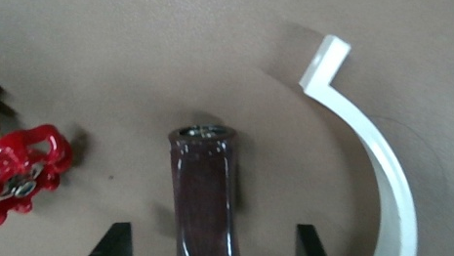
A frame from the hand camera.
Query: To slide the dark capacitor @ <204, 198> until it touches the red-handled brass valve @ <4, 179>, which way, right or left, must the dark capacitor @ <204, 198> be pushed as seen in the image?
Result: left
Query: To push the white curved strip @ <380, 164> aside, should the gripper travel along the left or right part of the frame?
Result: right
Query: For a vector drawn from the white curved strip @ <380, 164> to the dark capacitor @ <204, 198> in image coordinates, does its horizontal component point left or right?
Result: left
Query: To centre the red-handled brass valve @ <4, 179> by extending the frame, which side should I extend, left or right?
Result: left
